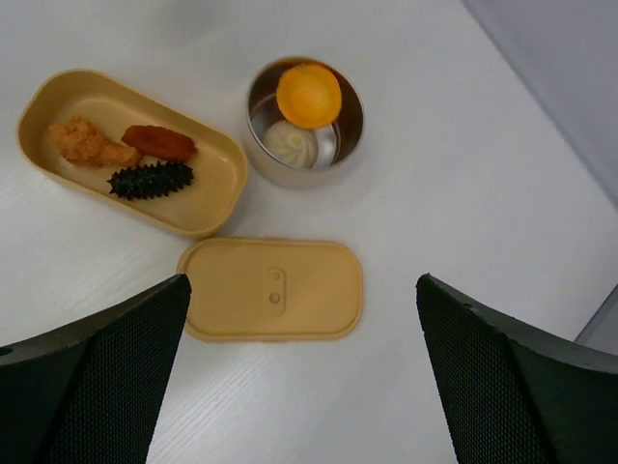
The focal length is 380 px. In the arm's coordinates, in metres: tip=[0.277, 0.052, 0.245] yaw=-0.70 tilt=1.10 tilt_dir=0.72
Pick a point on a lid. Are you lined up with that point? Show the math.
Lid: at (261, 289)
Where the gripper would land if lowered straight down: (236, 302)
Offset right in the picture ≈ 0.022 m
Offset up in the picture ≈ 0.014 m
Picture right, in the arm's axes = (cos(yaw), sin(yaw)) = (cos(-0.70), sin(-0.70)) = (0.765, -0.644)
Picture up, in the arm's axes = (-sin(yaw), cos(yaw)) = (0.644, 0.765)
Move = offset right × picture right + offset up × picture up = 0.022 × (0.765, -0.644) + 0.014 × (0.644, 0.765) = (0.026, -0.003) m
Goal = tip + move = (0.277, 0.052) + (0.026, -0.003) = (0.303, 0.049) m
Length of the move = √(0.026² + (-0.003)²) = 0.026 m
Lined up (within 0.02 m)? 0.026 ≥ 0.02, so no
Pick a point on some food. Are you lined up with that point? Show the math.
Food: at (82, 144)
Where the gripper would land if lowered straight down: (236, 302)
Offset right in the picture ≈ -0.140 m
Offset up in the picture ≈ 0.131 m
Picture right, in the arm's axes = (cos(yaw), sin(yaw)) = (cos(-0.70), sin(-0.70)) = (0.765, -0.644)
Picture up, in the arm's axes = (-sin(yaw), cos(yaw)) = (0.644, 0.765)
Move = offset right × picture right + offset up × picture up = -0.140 × (0.765, -0.644) + 0.131 × (0.644, 0.765) = (-0.023, 0.190) m
Goal = tip + move = (0.277, 0.052) + (-0.023, 0.190) = (0.254, 0.242) m
Length of the move = √((-0.023)² + 0.190²) = 0.191 m
Lined up (within 0.02 m)? 0.191 ≥ 0.02, so no
